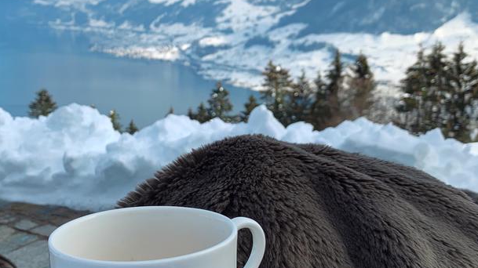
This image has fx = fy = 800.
the rim of cup camera range	36.2 cm.
pixel (175, 237) camera range	42.8 cm.
pixel (301, 233) distance from viewpoint	51.5 cm.
pixel (104, 244) to the rim of cup located at (139, 262) dist	6.4 cm.
measured depth of pixel (104, 244)	41.9 cm.
camera range to pixel (389, 241)	52.2 cm.
